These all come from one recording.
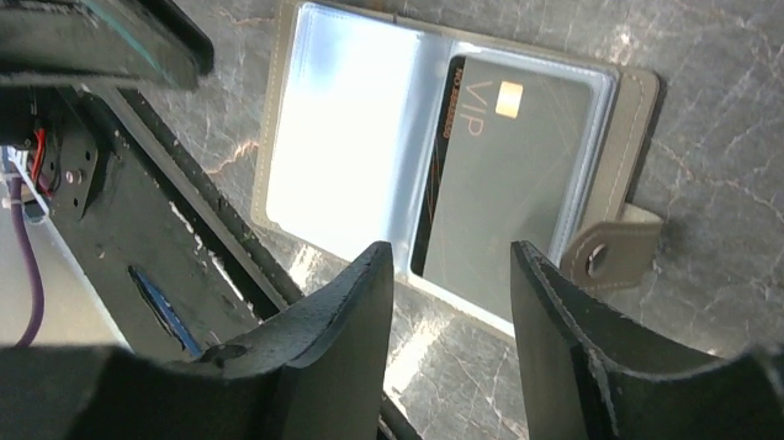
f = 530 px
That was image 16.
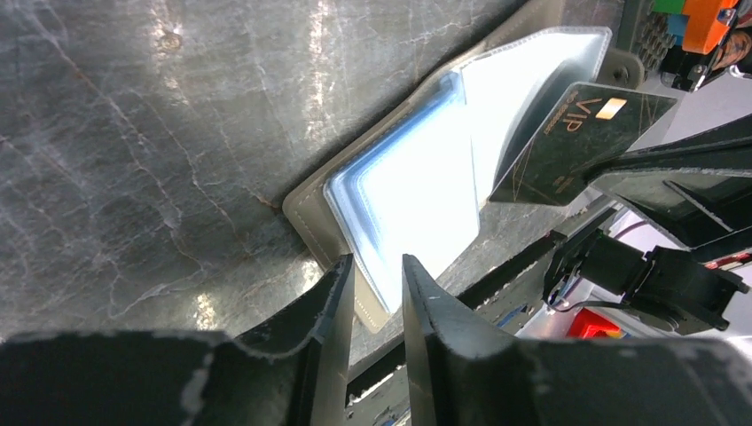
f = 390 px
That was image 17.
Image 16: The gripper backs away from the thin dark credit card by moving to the left.
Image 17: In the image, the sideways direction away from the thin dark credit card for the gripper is left.
